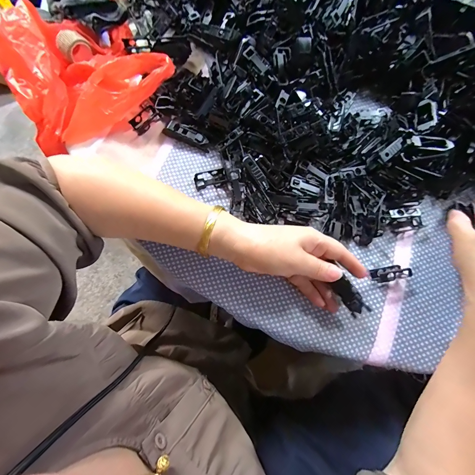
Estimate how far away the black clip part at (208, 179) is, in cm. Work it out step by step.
Edge pixels: (194, 182), (226, 176)
Physical size: about 4.1 cm
Size in the image = sqrt((226 - 194)^2 + (182 - 176)^2) = 33 px
Focal length: about 250 px
Distance = focal length * physical size / size in the image = 250 * 4.1 / 33 = 31.1 cm
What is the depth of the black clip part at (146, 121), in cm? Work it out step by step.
Edge pixels: (133, 129), (155, 109)
Physical size: about 4.0 cm
Size in the image = sqrt((155 - 133)^2 + (129 - 109)^2) = 30 px
Distance = focal length * physical size / size in the image = 250 * 4.0 / 30 = 33.3 cm
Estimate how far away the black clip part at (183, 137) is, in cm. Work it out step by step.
Edge pixels: (162, 130), (209, 151)
Physical size: about 6.5 cm
Size in the image = sqrt((209 - 162)^2 + (151 - 130)^2) = 51 px
Distance = focal length * physical size / size in the image = 250 * 6.5 / 51 = 31.9 cm
